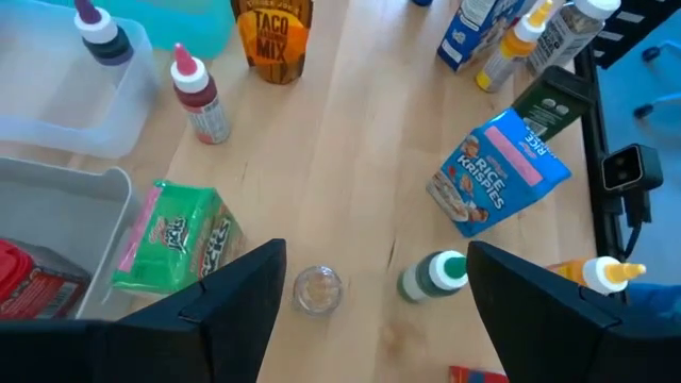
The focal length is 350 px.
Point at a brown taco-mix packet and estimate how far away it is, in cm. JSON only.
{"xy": [272, 20], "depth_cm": 33.5}
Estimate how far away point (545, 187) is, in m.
0.252
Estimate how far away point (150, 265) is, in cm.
19.8
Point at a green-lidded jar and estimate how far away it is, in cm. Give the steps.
Location: (433, 278)
Opposite edges: (427, 256), (436, 296)
Apparent size = √((436 − 427)² + (296 − 256)²) = 41 px
Real size ≈ 3.1 cm
Distance = focal length × real size ÷ apparent size = 350 × 3.1 ÷ 41 = 26.5 cm
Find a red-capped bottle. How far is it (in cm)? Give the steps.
Location: (193, 79)
Opposite edges: (180, 102), (215, 84)
Apparent size = √((215 − 180)² + (102 − 84)²) = 39 px
Real size ≈ 3.4 cm
Distance = focal length × real size ÷ apparent size = 350 × 3.4 ÷ 39 = 30.5 cm
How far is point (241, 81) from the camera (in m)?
0.400
